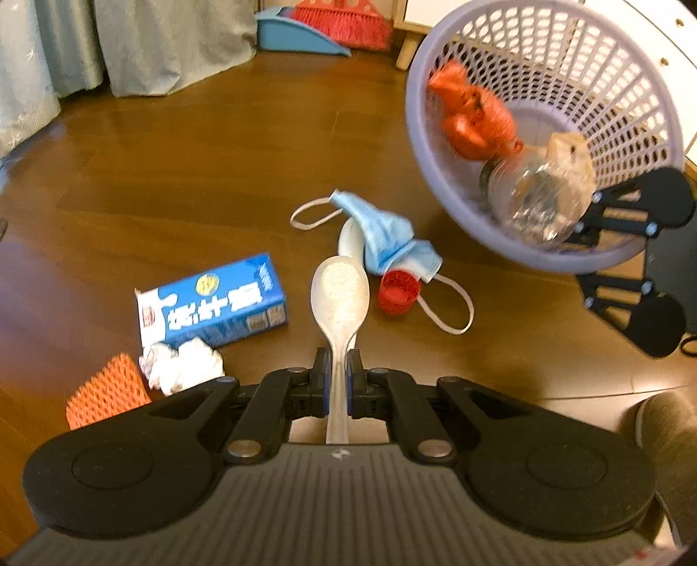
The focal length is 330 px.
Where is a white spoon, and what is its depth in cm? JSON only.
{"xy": [340, 295], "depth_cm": 16.8}
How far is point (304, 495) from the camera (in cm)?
4.7
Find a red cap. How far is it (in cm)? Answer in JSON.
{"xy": [400, 288], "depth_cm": 28.5}
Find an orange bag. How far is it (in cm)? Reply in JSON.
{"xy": [478, 124], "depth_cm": 22.3}
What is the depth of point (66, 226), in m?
0.310
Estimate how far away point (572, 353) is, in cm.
27.7
